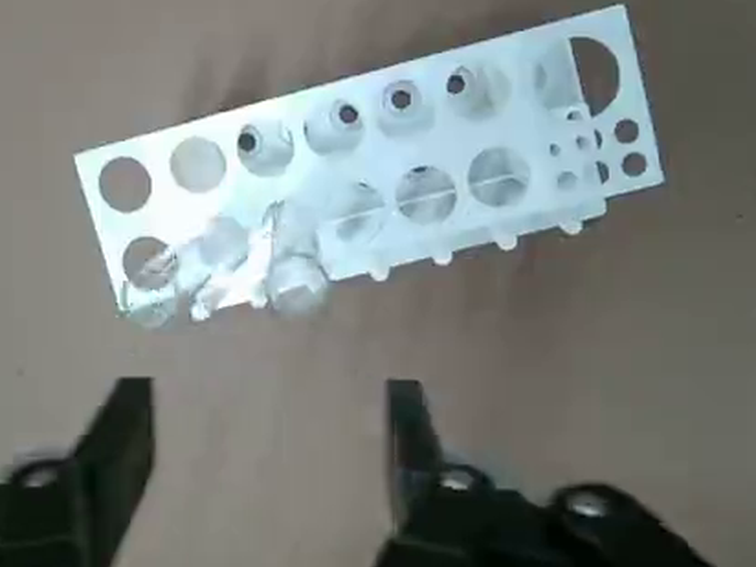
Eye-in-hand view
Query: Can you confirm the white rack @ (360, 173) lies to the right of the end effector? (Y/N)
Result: Y
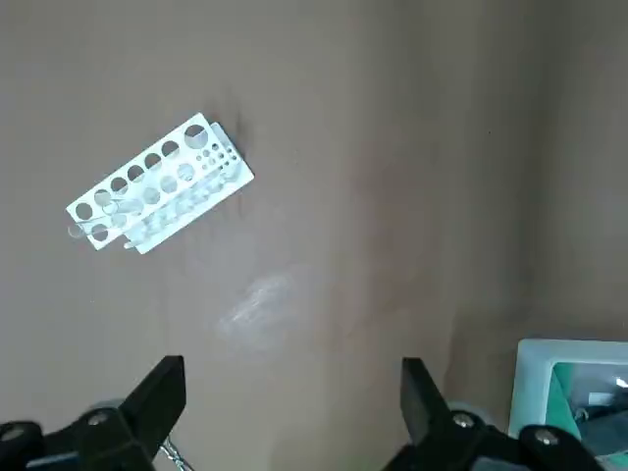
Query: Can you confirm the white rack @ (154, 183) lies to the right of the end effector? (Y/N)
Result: N
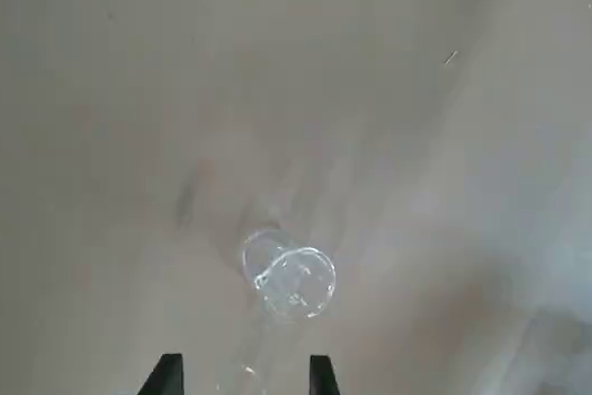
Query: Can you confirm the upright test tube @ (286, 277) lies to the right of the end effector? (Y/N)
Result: Y
